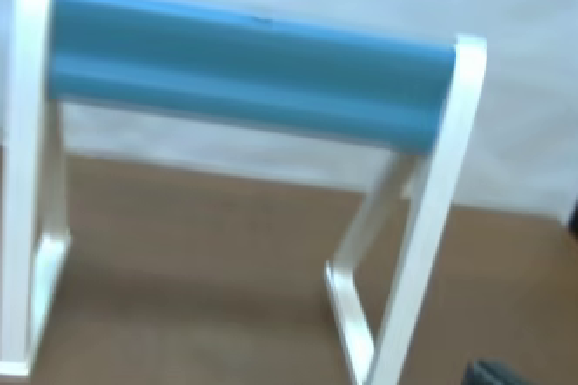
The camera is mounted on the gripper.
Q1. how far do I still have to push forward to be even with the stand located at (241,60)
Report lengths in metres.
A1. The axial distance from the jaws to the stand located at (241,60) is 0.28 metres.

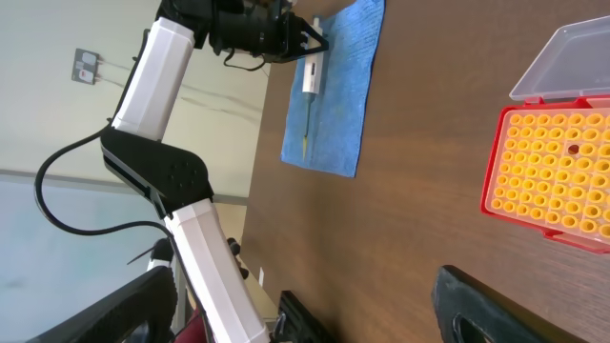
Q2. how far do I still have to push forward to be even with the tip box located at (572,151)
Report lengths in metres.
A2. The axial distance from the jaws to the tip box located at (572,151) is 0.11 metres.

